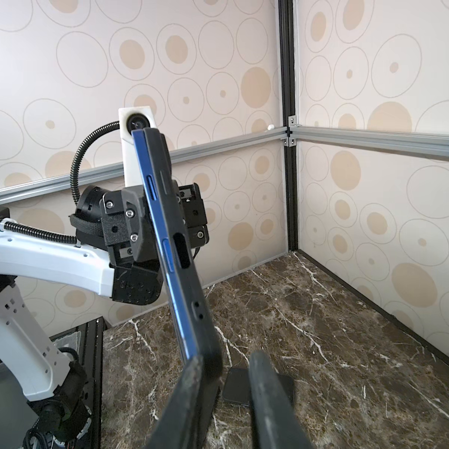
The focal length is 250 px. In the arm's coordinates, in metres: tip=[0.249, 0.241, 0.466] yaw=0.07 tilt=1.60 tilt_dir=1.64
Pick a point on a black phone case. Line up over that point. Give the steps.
Black phone case: pixel (205, 322)
Going straight down, the gripper lands at: (226, 378)
Offset right in the image: about -0.007 m
Offset up in the image: about 0.014 m
Image right, in the arm's axes = (cos(yaw), sin(yaw)) = (cos(0.07), sin(0.07)) = (0.998, 0.070)
Image up, in the arm's axes = (-sin(yaw), cos(yaw)) = (-0.070, 0.998)
Move = offset right * image right + offset up * image up = -0.007 * (0.998, 0.070) + 0.014 * (-0.070, 0.998) = (-0.008, 0.013) m
Target = tip + move = (0.249, 0.241) + (-0.008, 0.013) = (0.241, 0.254) m
Distance to move = sqrt((-0.008)^2 + 0.013^2) = 0.015 m
Lined up to begin with (within 0.02 m)? 0.015 < 0.02, so yes
